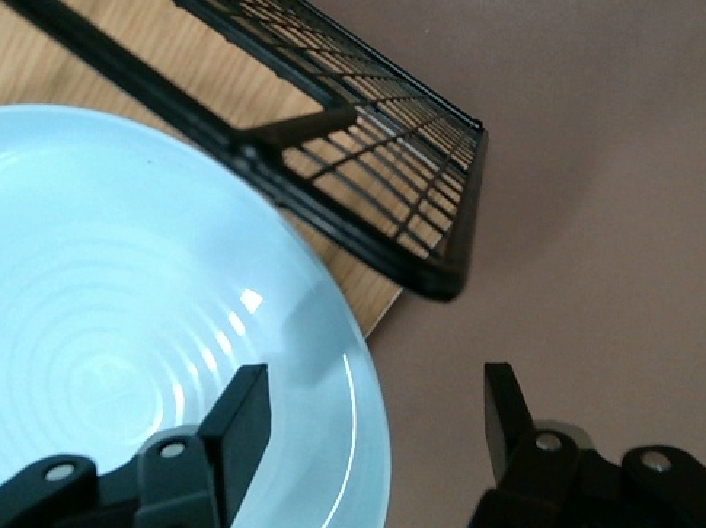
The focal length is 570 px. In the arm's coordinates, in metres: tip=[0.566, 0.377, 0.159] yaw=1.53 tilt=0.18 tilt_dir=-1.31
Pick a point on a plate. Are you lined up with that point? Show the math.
Plate: at (120, 271)
Going straight down, the gripper lands at: (375, 387)
Gap right in the picture ≈ -0.075 m
Gap up in the picture ≈ 0.034 m
Picture right, in the arm's axes = (cos(yaw), sin(yaw)) = (cos(1.53), sin(1.53)) = (0.041, 0.999)
Picture up, in the arm's axes = (-sin(yaw), cos(yaw)) = (-0.999, 0.041)
Move = gap right * picture right + gap up * picture up = -0.075 * (0.041, 0.999) + 0.034 * (-0.999, 0.041) = (-0.037, -0.074) m
Goal = tip + move = (0.566, 0.377) + (-0.037, -0.074) = (0.529, 0.303) m
Distance to move = sqrt((-0.037)^2 + (-0.074)^2) = 0.083 m
Lined up (within 0.02 m)? 0.083 >= 0.02, so no
